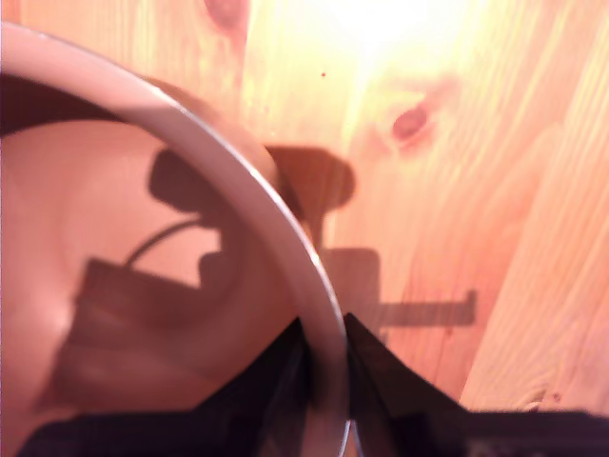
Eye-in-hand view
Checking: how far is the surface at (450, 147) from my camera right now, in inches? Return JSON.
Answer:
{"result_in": 7.7}
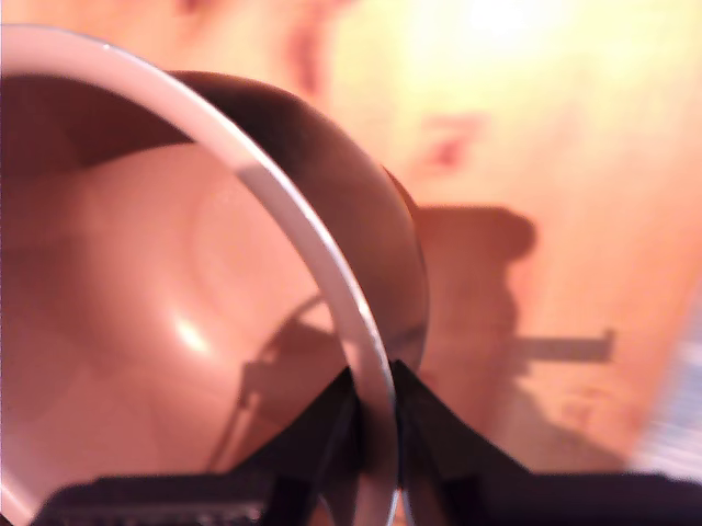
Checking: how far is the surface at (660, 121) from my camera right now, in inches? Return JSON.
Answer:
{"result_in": 9.8}
